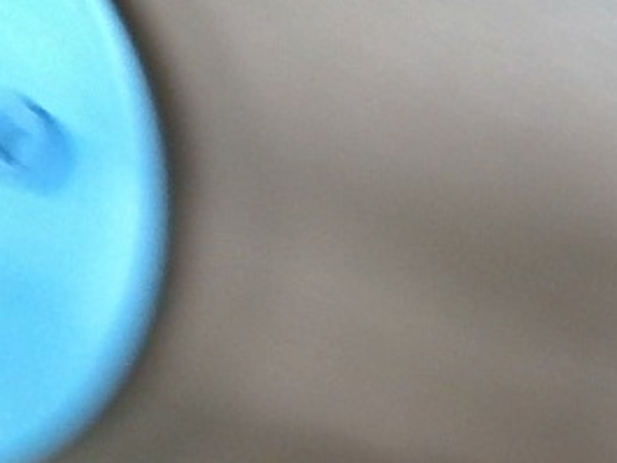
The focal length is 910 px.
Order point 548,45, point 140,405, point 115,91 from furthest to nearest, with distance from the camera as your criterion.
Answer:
point 140,405 → point 115,91 → point 548,45

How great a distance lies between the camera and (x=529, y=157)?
24.7 centimetres

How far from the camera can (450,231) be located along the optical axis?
25.6 centimetres

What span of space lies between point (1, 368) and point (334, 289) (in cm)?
10.5

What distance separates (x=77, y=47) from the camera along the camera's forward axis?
0.268 meters

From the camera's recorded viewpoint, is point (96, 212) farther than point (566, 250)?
Yes

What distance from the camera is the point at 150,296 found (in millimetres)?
275

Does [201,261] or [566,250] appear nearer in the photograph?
[566,250]

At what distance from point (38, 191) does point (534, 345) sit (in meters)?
0.152

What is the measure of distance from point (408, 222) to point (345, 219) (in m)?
0.018

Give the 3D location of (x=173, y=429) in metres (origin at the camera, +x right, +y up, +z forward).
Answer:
(-0.042, -0.063, 0.291)

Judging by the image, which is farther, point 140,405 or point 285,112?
point 140,405

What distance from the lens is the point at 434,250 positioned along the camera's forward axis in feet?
0.848

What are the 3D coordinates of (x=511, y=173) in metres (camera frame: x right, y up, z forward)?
(0.057, 0.016, 0.249)

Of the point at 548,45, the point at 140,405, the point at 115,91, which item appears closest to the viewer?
the point at 548,45

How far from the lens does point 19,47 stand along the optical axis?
27.5cm

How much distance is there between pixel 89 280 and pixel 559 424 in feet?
0.473

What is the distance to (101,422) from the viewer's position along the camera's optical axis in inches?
11.69

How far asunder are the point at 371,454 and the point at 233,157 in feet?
0.324

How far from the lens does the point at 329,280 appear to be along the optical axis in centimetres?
26.9

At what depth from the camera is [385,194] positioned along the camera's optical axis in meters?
0.260

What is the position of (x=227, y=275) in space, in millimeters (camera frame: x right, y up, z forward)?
(-24, -14, 277)

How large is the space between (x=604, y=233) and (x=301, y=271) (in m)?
0.089
